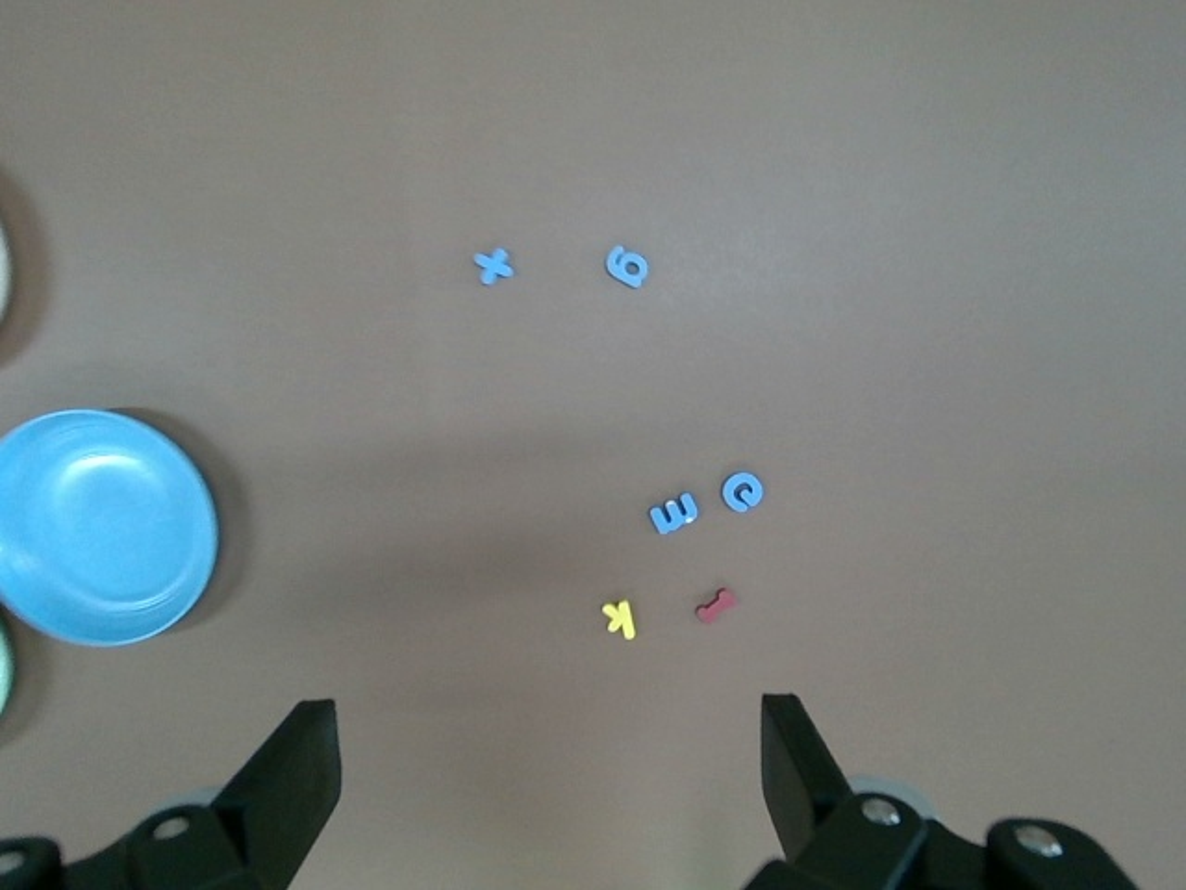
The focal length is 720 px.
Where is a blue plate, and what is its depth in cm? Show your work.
Position in the image: (108, 523)
Endpoints: (108, 412), (108, 644)
Apparent size = 644 - 412 = 232 px
Physical size ≈ 19.6 cm
Distance from the camera = focal length × physical size / apparent size = 720 × 19.6 / 232 = 60.8 cm
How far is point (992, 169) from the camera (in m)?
0.554
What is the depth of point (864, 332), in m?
0.575
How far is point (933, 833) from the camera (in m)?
0.102
